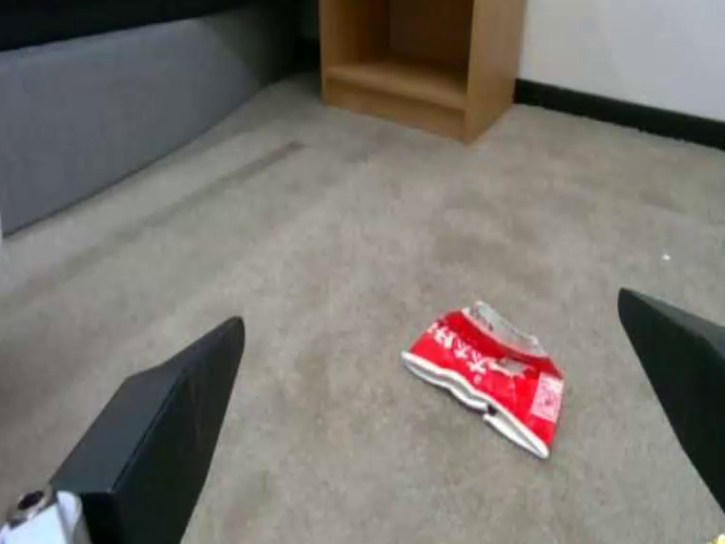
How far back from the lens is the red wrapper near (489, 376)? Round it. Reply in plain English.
The estimated depth of the red wrapper near (489, 376) from the camera is 48 cm.
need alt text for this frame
Gripper view of a crushed red and white piece of litter on a beige-grey carpet, with wooden furniture behind.
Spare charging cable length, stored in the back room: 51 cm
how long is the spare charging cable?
51 cm
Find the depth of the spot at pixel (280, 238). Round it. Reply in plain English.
The spot at pixel (280, 238) is at a depth of 71 cm.
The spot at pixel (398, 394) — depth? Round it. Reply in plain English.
From the viewpoint of this photo, the spot at pixel (398, 394) is 48 cm away.
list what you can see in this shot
A crumpled red and white item, a wooden shelf unit, a grey upholstered base, a white wall with black baseboard, carpet, and two dark gripper fingers.
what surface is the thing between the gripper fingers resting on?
On the carpeted floor
